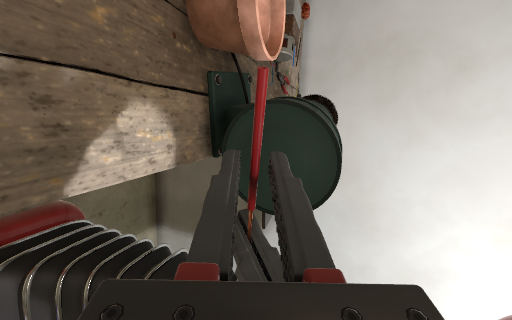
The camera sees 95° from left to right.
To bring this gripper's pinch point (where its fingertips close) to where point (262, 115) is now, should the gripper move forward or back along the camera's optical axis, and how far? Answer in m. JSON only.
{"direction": "back", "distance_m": 0.047}

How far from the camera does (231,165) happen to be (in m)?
0.141

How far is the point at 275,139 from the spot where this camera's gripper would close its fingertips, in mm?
120

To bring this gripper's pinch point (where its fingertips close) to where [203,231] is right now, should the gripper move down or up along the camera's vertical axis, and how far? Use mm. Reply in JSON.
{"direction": "down", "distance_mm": 26}

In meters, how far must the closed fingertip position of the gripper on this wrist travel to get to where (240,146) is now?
0.143

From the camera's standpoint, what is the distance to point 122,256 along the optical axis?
27.26 inches

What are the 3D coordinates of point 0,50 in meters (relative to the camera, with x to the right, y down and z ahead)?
(-0.171, -0.073, 0.159)

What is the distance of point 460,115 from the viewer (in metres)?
0.989

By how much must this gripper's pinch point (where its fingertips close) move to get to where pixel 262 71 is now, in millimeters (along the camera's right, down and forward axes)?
(4, -42, -60)

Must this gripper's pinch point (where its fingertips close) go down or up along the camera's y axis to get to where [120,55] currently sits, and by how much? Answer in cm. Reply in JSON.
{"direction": "up", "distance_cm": 10.8}

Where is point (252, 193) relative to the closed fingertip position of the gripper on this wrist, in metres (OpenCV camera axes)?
(-0.001, 0.020, -0.019)

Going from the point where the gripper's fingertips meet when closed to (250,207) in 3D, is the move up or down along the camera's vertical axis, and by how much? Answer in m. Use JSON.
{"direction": "down", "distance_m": 0.030}

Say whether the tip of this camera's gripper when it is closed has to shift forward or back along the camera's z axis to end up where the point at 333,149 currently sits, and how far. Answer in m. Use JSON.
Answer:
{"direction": "forward", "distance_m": 0.102}

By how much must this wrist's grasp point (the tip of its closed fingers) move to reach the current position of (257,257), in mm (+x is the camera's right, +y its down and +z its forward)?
(2, 70, 3)

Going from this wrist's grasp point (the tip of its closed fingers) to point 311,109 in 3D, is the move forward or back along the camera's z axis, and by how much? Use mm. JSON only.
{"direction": "forward", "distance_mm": 95}

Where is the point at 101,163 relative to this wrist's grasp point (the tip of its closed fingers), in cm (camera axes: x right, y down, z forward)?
(-15.3, 0.2, 6.8)

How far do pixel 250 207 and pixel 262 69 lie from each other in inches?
3.44

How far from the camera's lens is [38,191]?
0.618 ft
